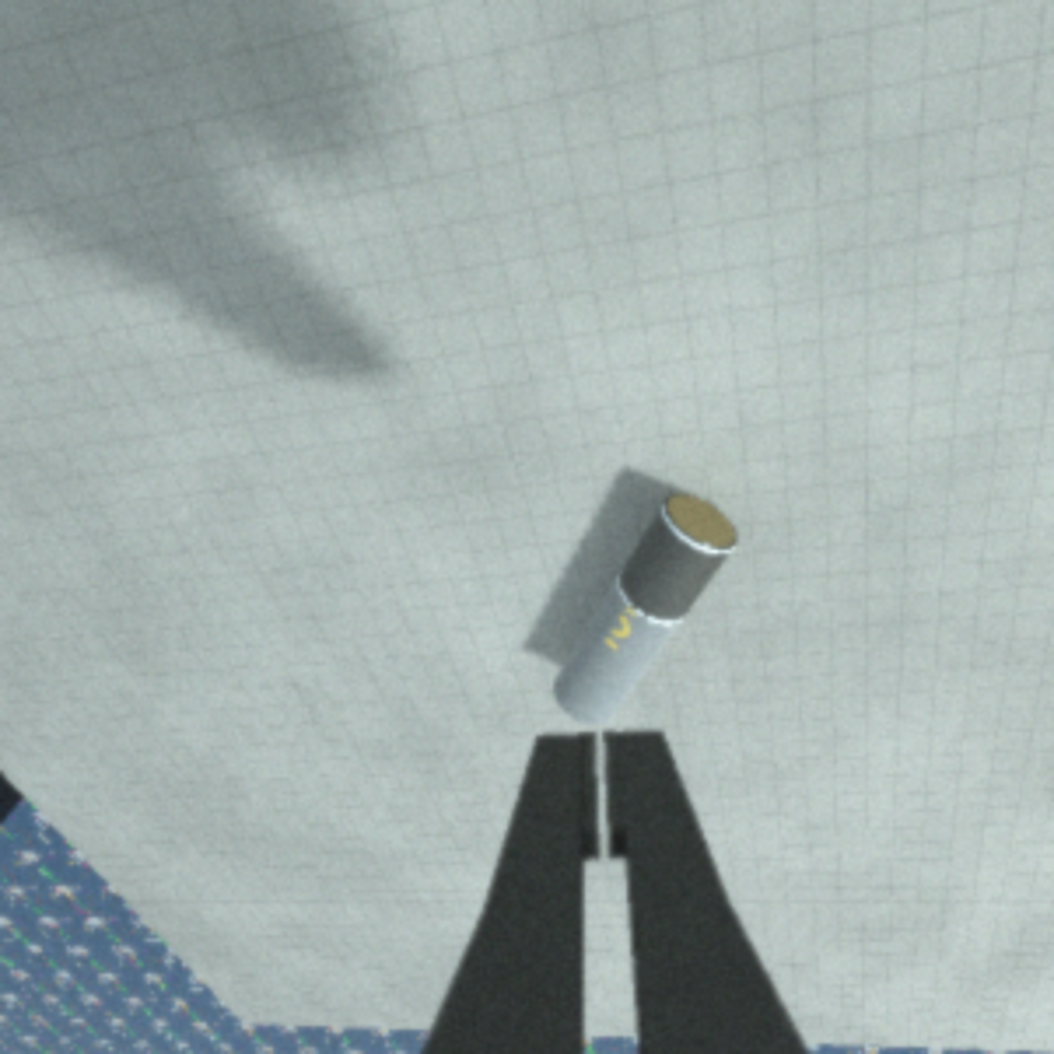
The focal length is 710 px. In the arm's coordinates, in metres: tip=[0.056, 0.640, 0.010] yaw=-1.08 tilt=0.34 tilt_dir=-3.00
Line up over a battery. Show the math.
Battery: pixel (642, 607)
Going straight down, the gripper lands at: (628, 476)
Offset right in the picture ≈ 0.005 m
Offset up in the picture ≈ -0.023 m
Picture right, in the arm's axes = (cos(yaw), sin(yaw)) = (cos(-1.08), sin(-1.08)) = (0.471, -0.882)
Picture up, in the arm's axes = (-sin(yaw), cos(yaw)) = (0.882, 0.471)
Move = offset right × picture right + offset up × picture up = 0.005 × (0.471, -0.882) + (-0.023) × (0.882, 0.471) = (-0.018, -0.015) m
Goal = tip + move = (0.056, 0.640) + (-0.018, -0.015) = (0.038, 0.625) m
Distance to move = √((-0.018)² + (-0.015)²) = 0.023 m
Lined up before the move (within 0.02 m)? 0.023 ≥ 0.02, so no
